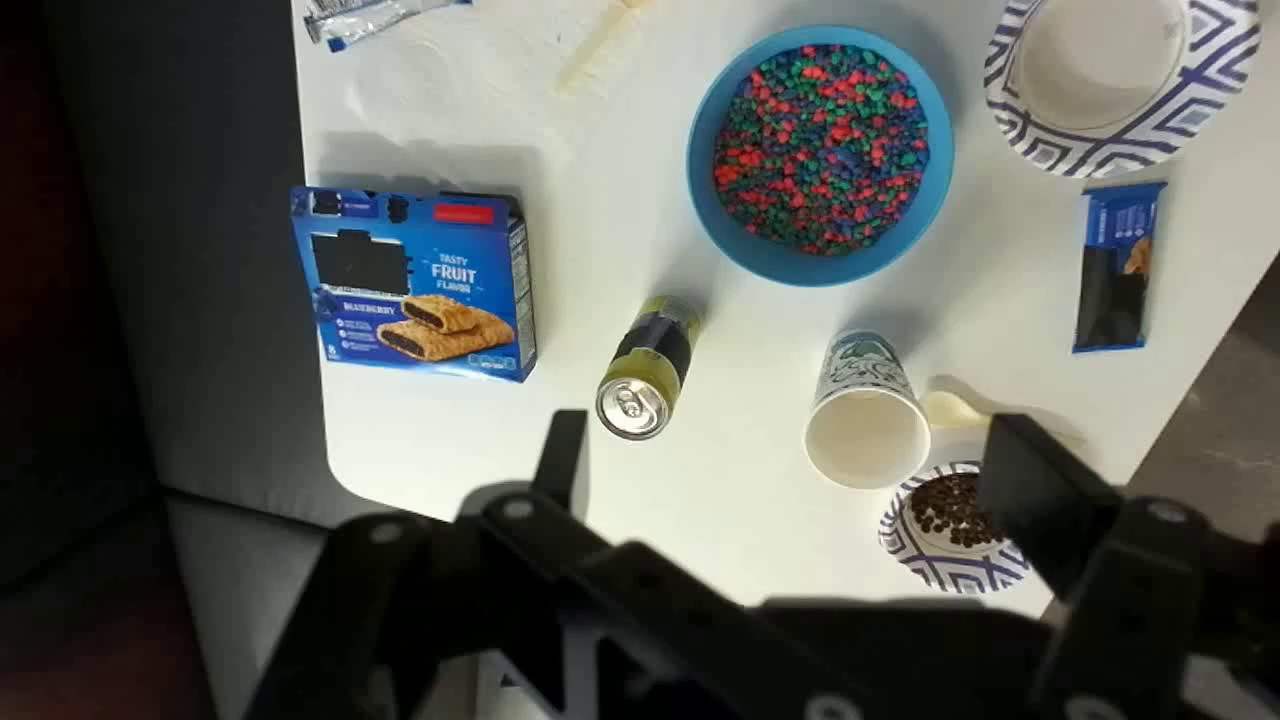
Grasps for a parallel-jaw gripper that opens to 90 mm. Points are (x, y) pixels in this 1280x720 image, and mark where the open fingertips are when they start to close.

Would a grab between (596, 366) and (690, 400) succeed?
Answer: Yes

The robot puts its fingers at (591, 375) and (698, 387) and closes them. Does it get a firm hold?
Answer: Yes

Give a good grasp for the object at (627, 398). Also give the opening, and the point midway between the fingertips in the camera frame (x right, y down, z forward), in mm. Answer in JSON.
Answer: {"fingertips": [[594, 366], [689, 405]], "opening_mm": 77, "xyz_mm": [-2, 17, 550]}

